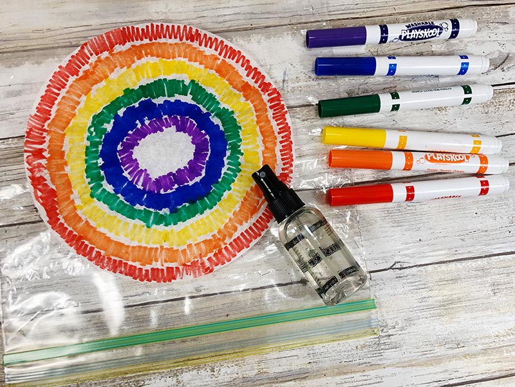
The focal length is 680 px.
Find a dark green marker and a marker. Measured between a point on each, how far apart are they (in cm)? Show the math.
Dark green marker: pixel (405, 100), depth ≈ 53.3 cm
Marker: pixel (420, 190), depth ≈ 52.9 cm
Gap in the image plane ≈ 7.1 cm
Depth gap = 53.3 − 52.9 = 0.4 cm
Distance = √(gap in the image plane² + depth gap²) = √(7.1² + 0.4²) = 7.1 cm
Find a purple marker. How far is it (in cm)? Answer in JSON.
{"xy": [392, 33], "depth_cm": 53.8}
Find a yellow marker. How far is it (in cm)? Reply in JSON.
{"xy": [411, 140], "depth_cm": 53.1}
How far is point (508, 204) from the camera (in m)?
0.551
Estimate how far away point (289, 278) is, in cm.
52.3
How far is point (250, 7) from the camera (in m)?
0.540
